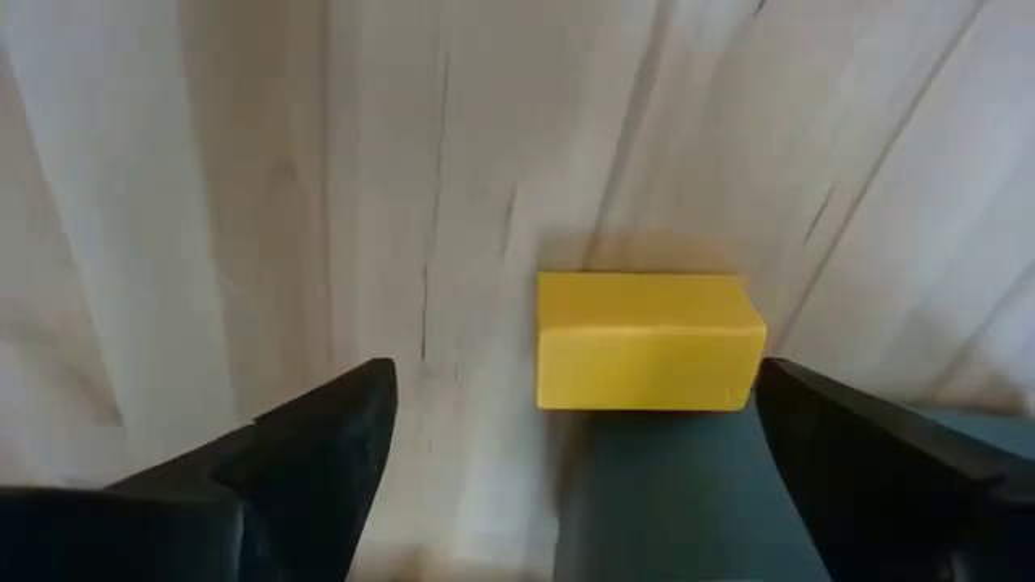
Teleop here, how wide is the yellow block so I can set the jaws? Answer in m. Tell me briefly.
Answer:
Somewhere near 0.039 meters.
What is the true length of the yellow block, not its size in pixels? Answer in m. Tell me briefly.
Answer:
0.059 meters or so.
